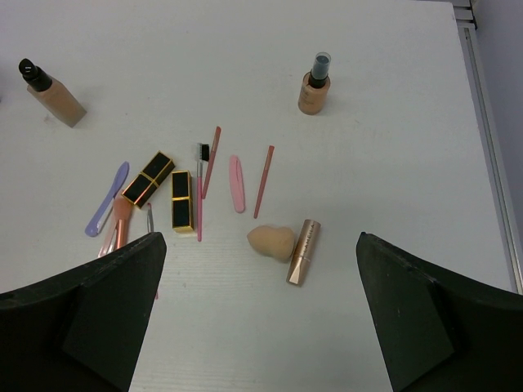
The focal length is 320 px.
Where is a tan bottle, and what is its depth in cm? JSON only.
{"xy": [44, 87], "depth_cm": 37.8}
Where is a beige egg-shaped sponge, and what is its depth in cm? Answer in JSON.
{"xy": [271, 241], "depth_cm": 36.9}
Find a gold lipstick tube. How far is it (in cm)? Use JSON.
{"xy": [302, 256], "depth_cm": 37.8}
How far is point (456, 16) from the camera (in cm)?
54.3
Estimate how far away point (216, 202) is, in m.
0.415
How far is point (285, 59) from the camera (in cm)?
48.9
